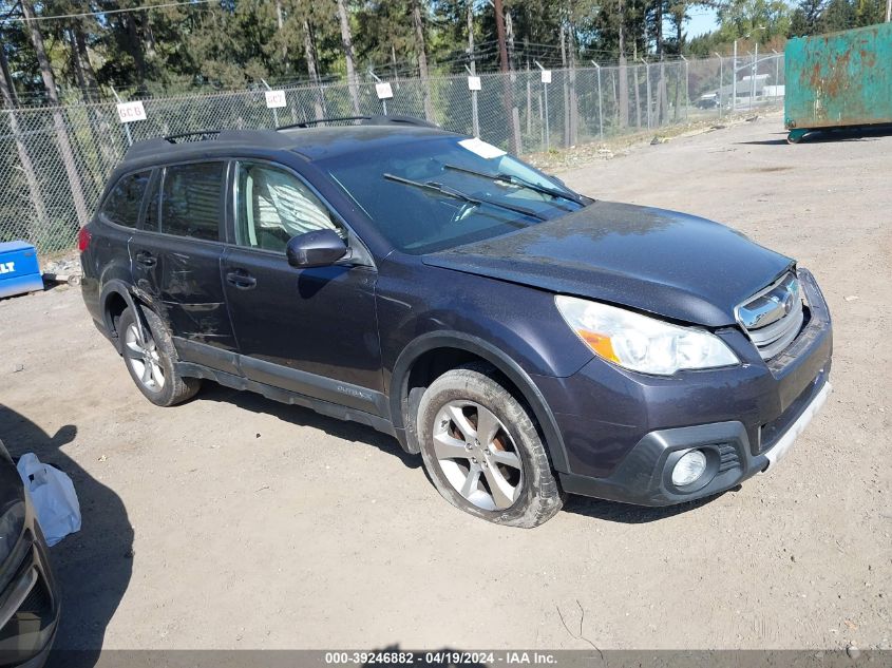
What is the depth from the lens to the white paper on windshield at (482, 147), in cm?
468.0
